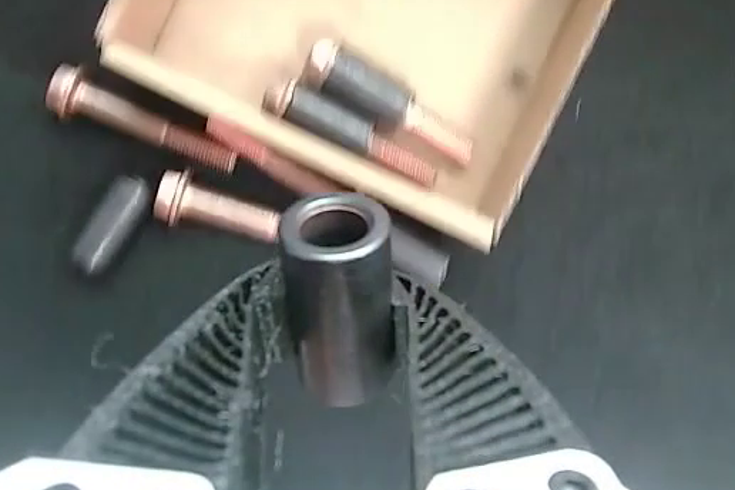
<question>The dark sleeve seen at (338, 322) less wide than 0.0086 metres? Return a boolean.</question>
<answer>False</answer>
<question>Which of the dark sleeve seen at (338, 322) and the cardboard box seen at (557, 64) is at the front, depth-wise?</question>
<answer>The nearer one is the dark sleeve.</answer>
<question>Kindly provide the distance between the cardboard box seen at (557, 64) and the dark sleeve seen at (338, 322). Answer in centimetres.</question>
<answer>About 19.3 centimetres.</answer>
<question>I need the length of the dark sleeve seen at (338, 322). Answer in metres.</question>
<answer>It's about 0.041 metres long.</answer>
